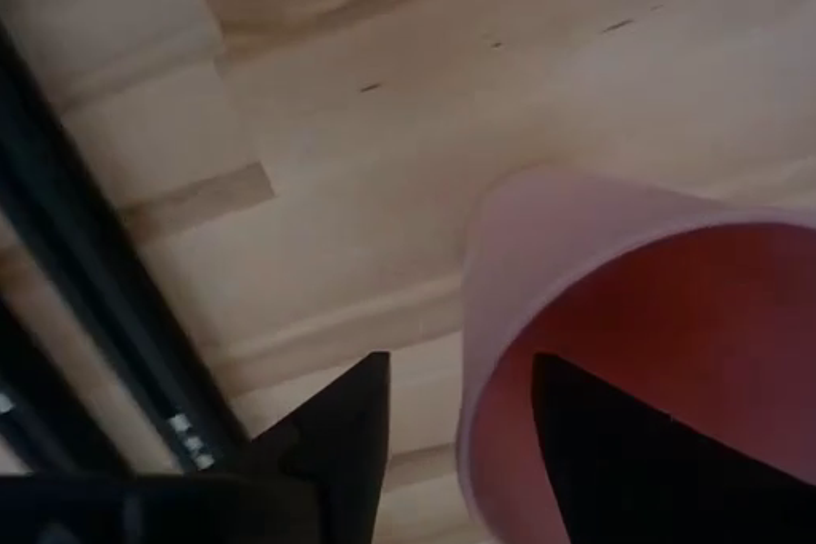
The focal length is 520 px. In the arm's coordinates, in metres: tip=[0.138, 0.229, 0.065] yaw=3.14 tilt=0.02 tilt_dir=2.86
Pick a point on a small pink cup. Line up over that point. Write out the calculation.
Small pink cup: pixel (741, 311)
Where the gripper would land: (445, 263)
Offset right in the picture ≈ 0.070 m
Offset up in the picture ≈ 0.006 m (as if seen from straight overhead; perspective puts the point's pixel below the landing spot)
Picture right, in the arm's axes = (cos(yaw), sin(yaw)) = (cos(3.14), sin(3.14)) = (-1.000, 0.002)
Picture up, in the arm's axes = (-sin(yaw), cos(yaw)) = (-0.002, -1.000)
Move = offset right * picture right + offset up * picture up = 0.070 * (-1.000, 0.002) + 0.006 * (-0.002, -1.000) = (-0.070, -0.006) m
Goal = tip + move = (0.138, 0.229) + (-0.070, -0.006) = (0.068, 0.223) m
Length of the move = sqrt((-0.070)^2 + (-0.006)^2) = 0.070 m
Lined up before the move (within 0.02 m)? 0.070 >= 0.02, so no
